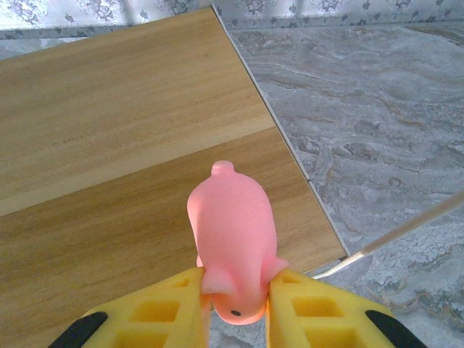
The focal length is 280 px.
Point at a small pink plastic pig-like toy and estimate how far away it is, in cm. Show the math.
Pixel: (229, 210)
Opposite edges: (224, 161), (252, 322)
Size in the image = sqrt((252 - 224)^2 + (322 - 161)^2) = 163 px
Real size: about 5.2 cm
Distance from the camera = focal length * real size / size in the image = 280 * 5.2 / 163 = 8.9 cm
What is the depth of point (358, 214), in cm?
30.6
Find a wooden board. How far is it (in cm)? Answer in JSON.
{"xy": [118, 119], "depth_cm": 16.6}
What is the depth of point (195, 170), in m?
0.150
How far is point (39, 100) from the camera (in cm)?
17.4
